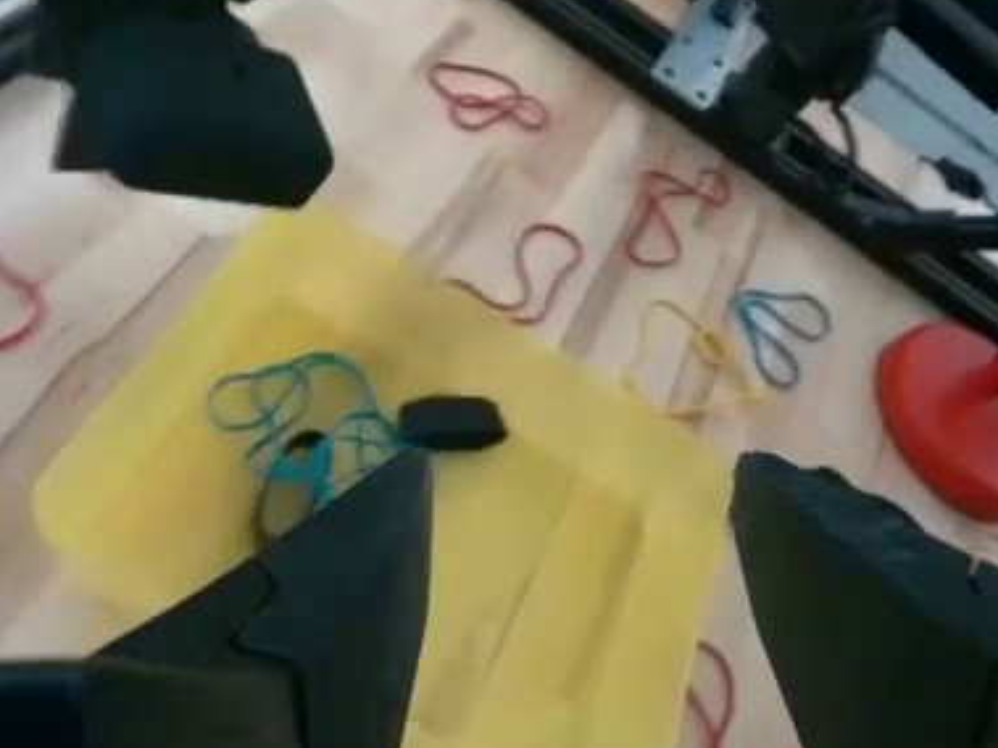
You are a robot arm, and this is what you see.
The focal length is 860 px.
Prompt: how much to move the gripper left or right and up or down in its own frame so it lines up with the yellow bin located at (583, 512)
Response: Move 2.7 centimetres right and 18.1 centimetres down.

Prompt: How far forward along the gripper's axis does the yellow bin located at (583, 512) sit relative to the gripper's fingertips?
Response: 29.1 centimetres along the approach axis.

